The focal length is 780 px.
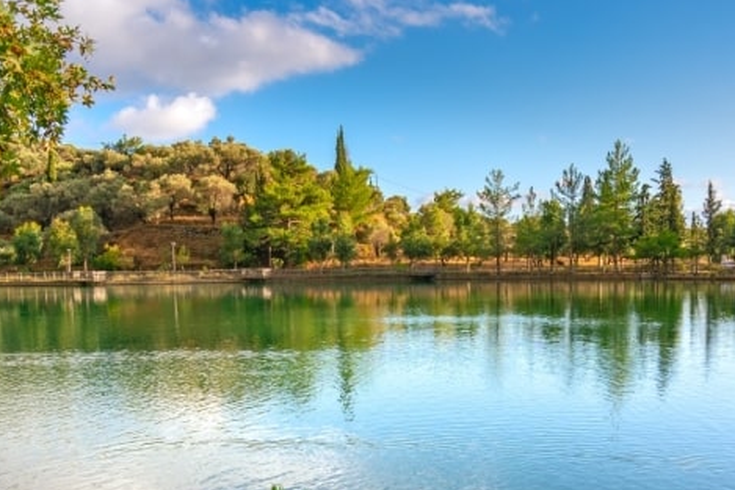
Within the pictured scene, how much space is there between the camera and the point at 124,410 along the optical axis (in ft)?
62.8

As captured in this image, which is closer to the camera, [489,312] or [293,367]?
[293,367]

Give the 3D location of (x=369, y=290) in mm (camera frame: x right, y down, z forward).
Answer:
(296, 4605, 75702)

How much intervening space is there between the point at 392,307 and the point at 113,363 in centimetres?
2756

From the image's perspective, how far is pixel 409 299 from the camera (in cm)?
6095

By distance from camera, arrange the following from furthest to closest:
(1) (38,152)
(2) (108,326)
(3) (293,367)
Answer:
(2) (108,326) → (3) (293,367) → (1) (38,152)

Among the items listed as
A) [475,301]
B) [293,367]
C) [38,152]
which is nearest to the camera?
[38,152]

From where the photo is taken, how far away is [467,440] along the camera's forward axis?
1558 cm

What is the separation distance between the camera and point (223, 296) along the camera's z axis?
6702 cm

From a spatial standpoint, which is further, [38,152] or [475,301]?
[475,301]

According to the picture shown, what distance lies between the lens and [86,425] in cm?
1765

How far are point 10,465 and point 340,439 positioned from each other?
20.3ft

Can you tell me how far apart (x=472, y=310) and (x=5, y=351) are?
1087 inches

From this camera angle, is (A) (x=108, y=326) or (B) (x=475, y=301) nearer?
(A) (x=108, y=326)

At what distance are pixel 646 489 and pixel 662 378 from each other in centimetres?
1106

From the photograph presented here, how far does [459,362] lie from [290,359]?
6.03 m

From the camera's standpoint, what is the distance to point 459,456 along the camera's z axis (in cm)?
1436

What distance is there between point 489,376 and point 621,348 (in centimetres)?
806

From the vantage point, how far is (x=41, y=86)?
7.28 metres

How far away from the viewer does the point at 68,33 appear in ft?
24.8

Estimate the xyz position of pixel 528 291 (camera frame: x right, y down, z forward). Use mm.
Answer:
(14481, 4317, 68528)

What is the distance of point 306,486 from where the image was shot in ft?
41.7

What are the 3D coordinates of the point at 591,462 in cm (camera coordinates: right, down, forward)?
(411, 399, 1369)
